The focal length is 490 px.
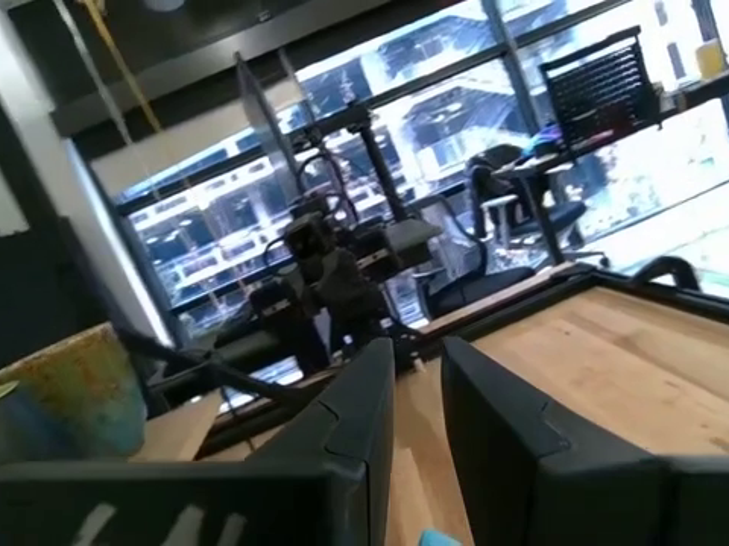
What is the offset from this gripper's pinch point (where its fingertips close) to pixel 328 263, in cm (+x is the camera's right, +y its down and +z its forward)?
(-5.6, -3.1, 49.4)

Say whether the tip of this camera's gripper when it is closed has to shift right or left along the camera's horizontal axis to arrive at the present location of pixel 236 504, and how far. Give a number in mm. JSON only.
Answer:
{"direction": "left", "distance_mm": 22}

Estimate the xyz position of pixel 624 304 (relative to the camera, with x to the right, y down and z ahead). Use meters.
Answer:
(0.366, 0.044, 0.680)

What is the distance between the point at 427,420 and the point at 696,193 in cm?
410.6

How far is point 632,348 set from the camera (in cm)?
55.6

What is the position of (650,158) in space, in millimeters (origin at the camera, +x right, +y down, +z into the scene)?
(2190, -877, 3693)

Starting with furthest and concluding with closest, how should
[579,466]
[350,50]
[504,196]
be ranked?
[350,50] → [504,196] → [579,466]

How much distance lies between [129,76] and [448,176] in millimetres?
2565

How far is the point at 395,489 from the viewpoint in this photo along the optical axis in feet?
1.583

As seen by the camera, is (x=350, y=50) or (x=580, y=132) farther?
(x=350, y=50)

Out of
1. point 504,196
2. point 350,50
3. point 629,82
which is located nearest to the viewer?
point 629,82

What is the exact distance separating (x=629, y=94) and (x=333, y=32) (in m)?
2.384

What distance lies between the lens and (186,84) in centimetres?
375.5

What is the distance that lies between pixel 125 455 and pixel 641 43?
106.28 inches

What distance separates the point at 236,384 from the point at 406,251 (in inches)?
13.91

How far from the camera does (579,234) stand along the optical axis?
374.3cm

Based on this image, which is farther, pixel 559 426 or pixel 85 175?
pixel 85 175

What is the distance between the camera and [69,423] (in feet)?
1.280

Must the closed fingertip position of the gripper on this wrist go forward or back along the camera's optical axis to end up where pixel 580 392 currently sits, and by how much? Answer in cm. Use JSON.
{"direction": "forward", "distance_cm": 40.4}

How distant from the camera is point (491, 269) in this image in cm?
344.3

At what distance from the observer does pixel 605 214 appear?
12.312ft

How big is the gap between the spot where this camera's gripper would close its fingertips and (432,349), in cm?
69.3

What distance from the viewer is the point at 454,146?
400.9 cm

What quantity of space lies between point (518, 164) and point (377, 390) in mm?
2982

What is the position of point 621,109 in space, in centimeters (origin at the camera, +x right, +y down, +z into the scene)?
(126.1, -80.0, 236.9)

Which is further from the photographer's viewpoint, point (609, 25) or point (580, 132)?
point (609, 25)

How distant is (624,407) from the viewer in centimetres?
45.6
